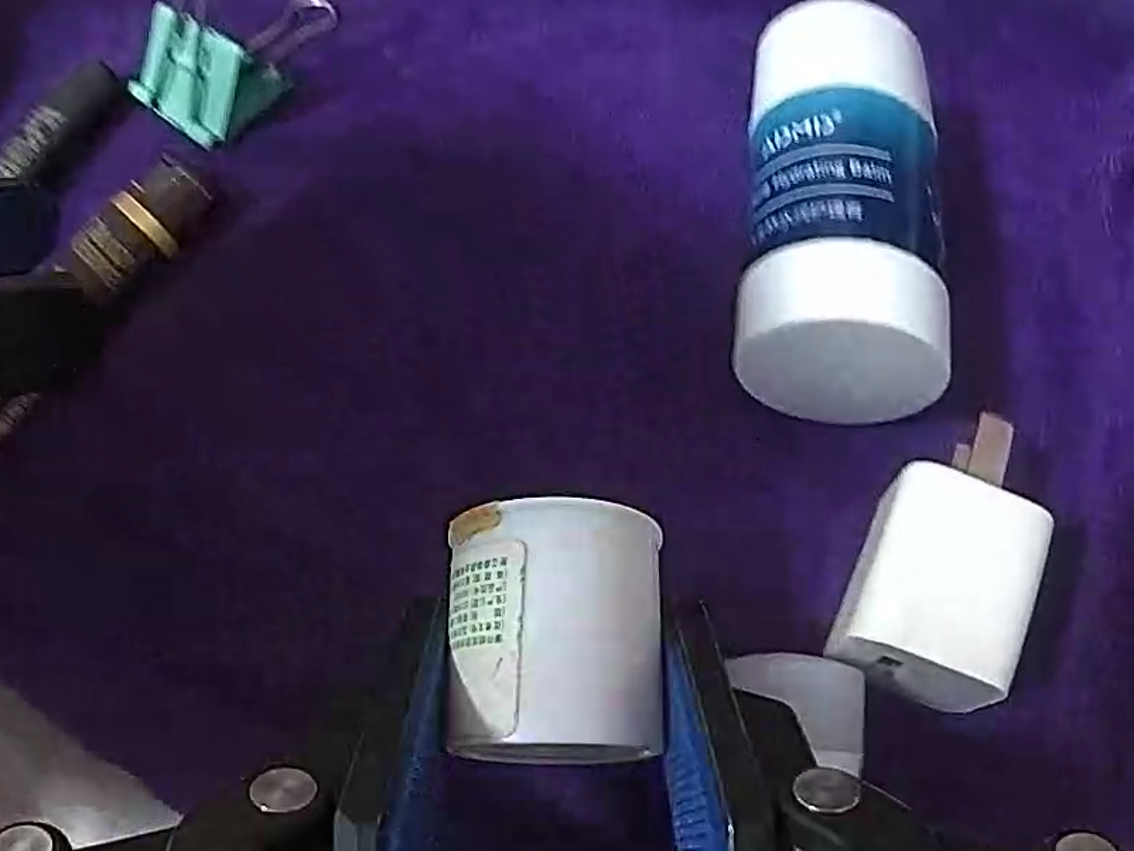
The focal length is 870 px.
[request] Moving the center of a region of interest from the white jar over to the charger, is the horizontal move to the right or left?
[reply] right
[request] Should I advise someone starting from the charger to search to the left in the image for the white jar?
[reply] yes
